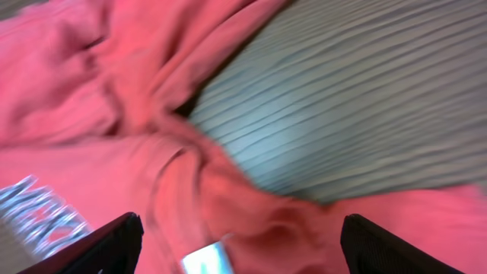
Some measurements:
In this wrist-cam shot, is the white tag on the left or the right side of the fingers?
Hmm, left.
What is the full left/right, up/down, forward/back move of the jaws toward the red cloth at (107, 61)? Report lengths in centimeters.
Travel 14.4 cm to the left, 3.5 cm up and 19.8 cm forward.
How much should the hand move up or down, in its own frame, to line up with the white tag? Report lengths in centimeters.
A correction of 10.8 cm down.
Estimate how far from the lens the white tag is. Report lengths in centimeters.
It's roughly 20.3 cm from the lens.
